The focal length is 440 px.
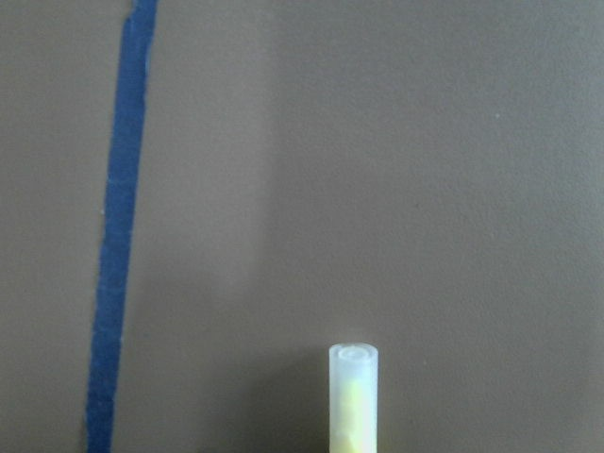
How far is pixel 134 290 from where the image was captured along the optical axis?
14.7cm

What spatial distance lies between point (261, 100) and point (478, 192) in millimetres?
77

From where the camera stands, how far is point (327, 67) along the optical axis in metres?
0.140

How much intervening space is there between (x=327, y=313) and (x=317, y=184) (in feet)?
0.144

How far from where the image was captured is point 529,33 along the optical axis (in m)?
0.139

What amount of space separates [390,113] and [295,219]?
0.151 ft

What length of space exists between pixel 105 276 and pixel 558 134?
15.7cm

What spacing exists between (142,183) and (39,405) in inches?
3.41

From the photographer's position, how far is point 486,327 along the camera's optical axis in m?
0.149

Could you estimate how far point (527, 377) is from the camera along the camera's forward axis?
0.495 ft

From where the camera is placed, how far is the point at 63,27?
0.138m

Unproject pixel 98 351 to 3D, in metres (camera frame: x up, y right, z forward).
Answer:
(-0.043, -0.070, 0.150)

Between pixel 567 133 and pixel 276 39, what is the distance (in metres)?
0.099

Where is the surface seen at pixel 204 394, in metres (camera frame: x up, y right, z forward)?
(-0.059, -0.034, 0.151)

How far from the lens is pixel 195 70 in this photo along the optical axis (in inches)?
5.50

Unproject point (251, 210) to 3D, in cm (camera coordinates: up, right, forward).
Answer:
(0.5, -1.7, 14.5)

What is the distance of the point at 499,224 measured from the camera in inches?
5.72

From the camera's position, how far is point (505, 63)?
5.50 inches
